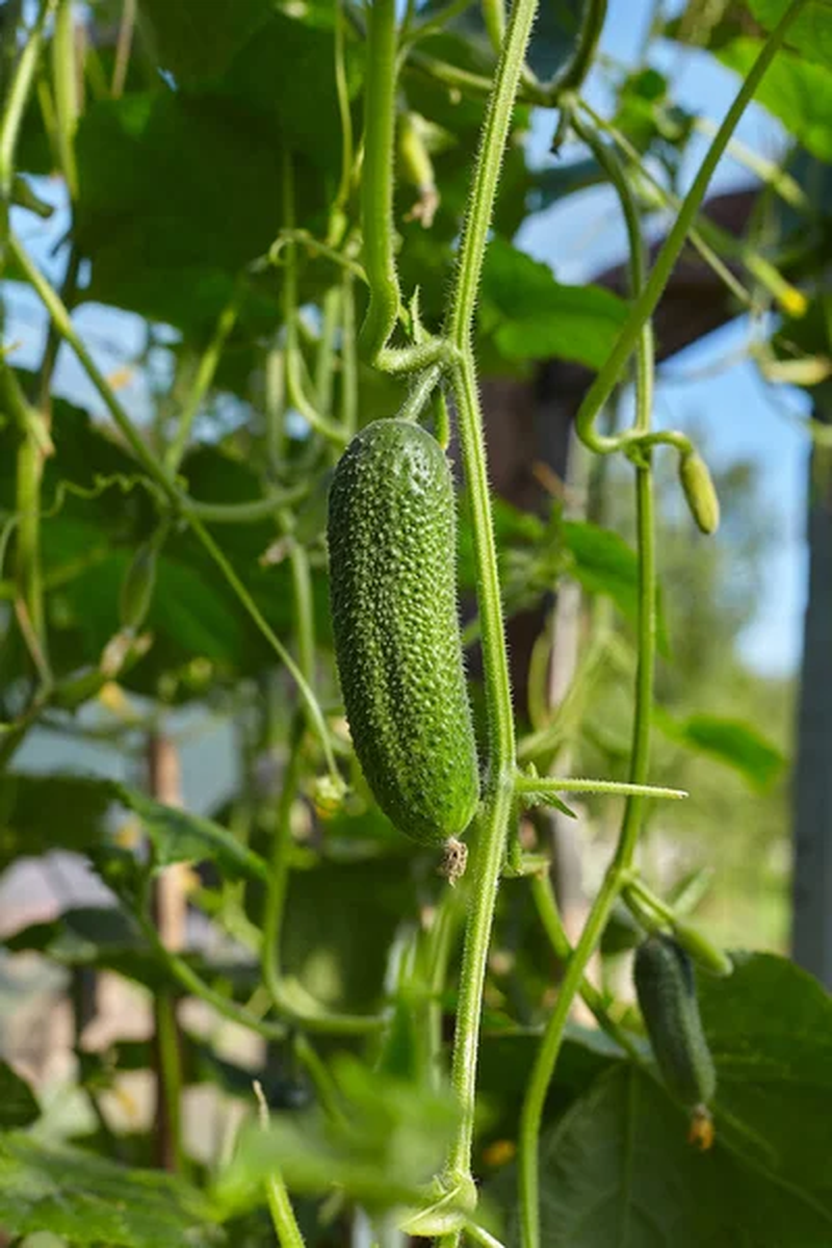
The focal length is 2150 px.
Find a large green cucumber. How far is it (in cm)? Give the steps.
Pixel: (402, 631)
Edges: (381, 423), (427, 843)
Apparent size = sqrt((427 - 381)^2 + (843 - 423)^2) = 423 px
True size: about 10.8 cm
Distance = focal length * true size / apparent size = 2150 * 10.8 / 423 = 54.9 cm
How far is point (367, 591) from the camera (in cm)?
55.2
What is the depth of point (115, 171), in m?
0.817
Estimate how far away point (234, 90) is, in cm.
80.1
